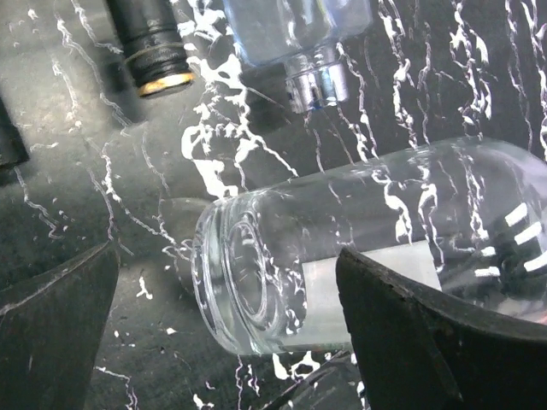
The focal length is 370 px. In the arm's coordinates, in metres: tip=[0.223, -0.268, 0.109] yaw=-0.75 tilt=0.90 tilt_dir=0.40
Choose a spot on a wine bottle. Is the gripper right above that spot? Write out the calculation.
Wine bottle: at (512, 218)
Going straight down, the gripper lands at: (158, 226)
Offset right in the picture: about 0.109 m
Offset up in the picture: about 0.013 m
Picture right, in the arm's axes = (cos(yaw), sin(yaw)) = (cos(-0.75), sin(-0.75)) = (0.732, -0.682)
Picture up, in the arm's axes = (-sin(yaw), cos(yaw)) = (0.682, 0.732)
Move = offset right * picture right + offset up * picture up = 0.109 * (0.732, -0.682) + 0.013 * (0.682, 0.732) = (0.089, -0.065) m
New position = tip + move = (0.223, -0.268) + (0.089, -0.065) = (0.312, -0.333) m
Distance to move = sqrt(0.089^2 + (-0.065)^2) = 0.110 m
Lined up (within 0.02 m)? 0.110 >= 0.02, so no
